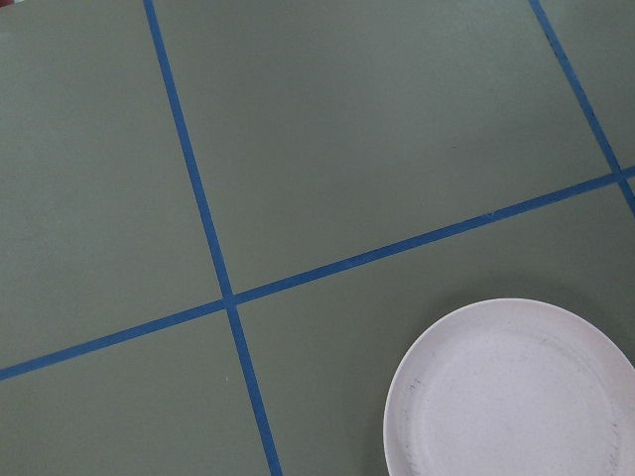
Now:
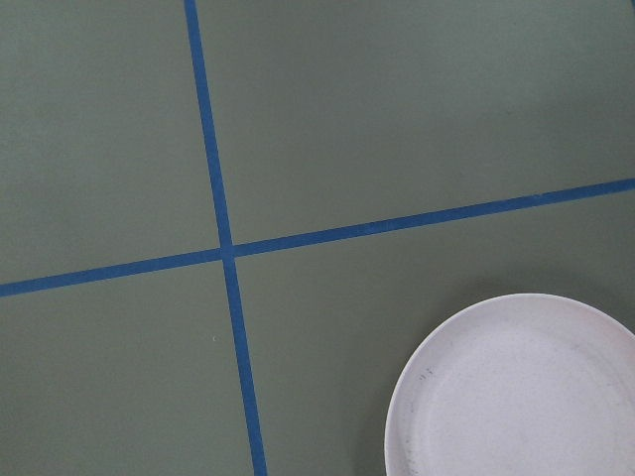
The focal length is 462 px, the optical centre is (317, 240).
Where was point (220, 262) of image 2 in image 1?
[224, 311]
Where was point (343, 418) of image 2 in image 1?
[349, 434]
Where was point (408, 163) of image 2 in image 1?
[373, 202]
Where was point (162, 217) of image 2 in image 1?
[169, 279]
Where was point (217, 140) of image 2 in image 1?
[208, 206]
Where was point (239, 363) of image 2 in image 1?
[251, 397]
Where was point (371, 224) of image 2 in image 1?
[349, 259]
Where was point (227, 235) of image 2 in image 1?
[227, 287]
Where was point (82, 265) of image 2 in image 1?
[107, 330]
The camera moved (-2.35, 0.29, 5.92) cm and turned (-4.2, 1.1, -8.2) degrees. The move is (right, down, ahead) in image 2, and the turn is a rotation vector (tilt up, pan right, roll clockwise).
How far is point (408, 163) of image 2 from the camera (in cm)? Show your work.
Match in image 1: (373, 202)
Lens distortion: small
Without the rotation = (373, 202) rotated by (4.2, -1.1, 8.2) degrees = (372, 176)
Disparity in x = 372 - 408 = -36 px
Pixels from centre = 372 - 317 = 55 px
Depth = (focal length * move right - pixels from centre * move ahead) / disparity = (462 * (-2.35) - 55 * 5.92) / (-36) = (-1085.7 - 325.6) / (-36) = -1411.3 / (-36) = 39.2 cm
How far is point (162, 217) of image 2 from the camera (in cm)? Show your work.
Match in image 1: (169, 279)
Lens distortion: small
Without the rotation = (169, 279) rotated by (4.2, -1.1, 8.2) degrees = (158, 223)
Disparity in y = 223 - 217 = 6 px, too small to triangulate
Depth ~ 38.4 cm
